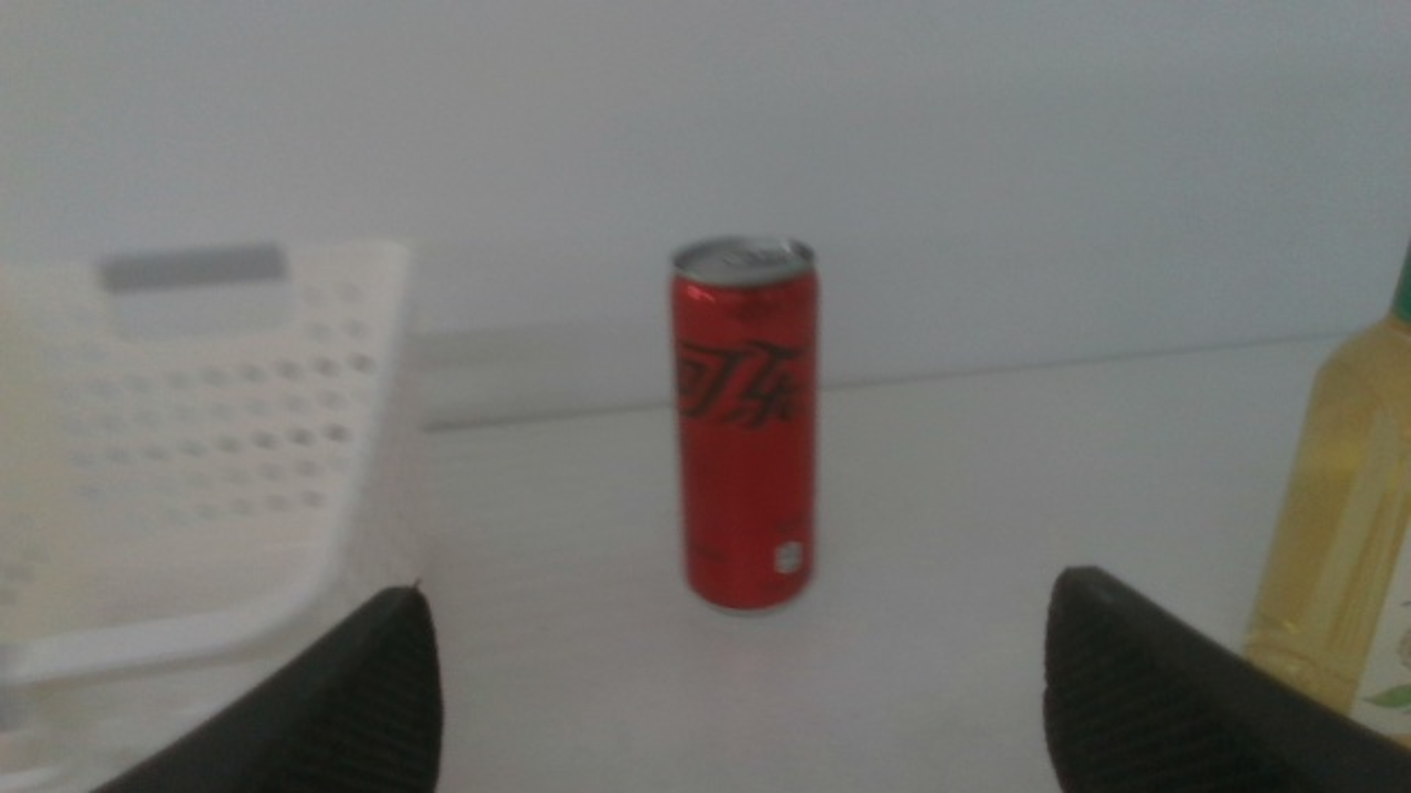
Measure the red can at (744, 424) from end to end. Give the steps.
Physical size ~ 14.8 cm
Edges: (744, 239), (744, 609)
Apparent size = 609 - 239 = 370 px
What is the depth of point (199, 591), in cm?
44.0
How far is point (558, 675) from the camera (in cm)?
39.6
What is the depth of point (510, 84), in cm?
50.4
